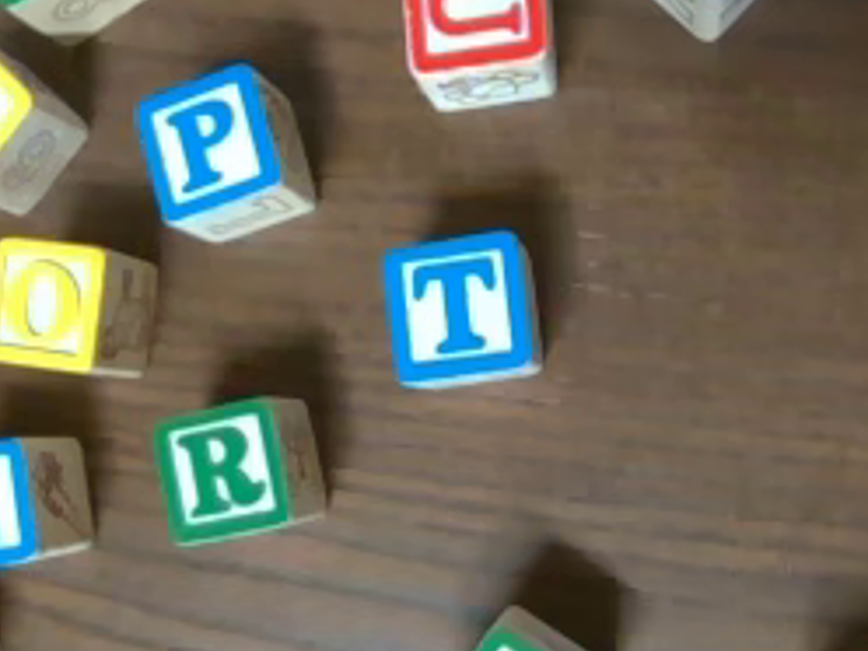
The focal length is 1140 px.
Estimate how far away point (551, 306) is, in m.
0.274
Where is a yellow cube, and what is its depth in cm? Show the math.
Location: (68, 292)
Edges: (63, 368), (78, 246)
Apparent size = √((78 − 63)² + (368 − 246)²) = 123 px
True size ≈ 2.9 cm
Depth = focal length × true size ÷ apparent size = 1140 × 2.9 ÷ 123 = 26.9 cm
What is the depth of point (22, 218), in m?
0.305
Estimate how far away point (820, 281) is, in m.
0.259
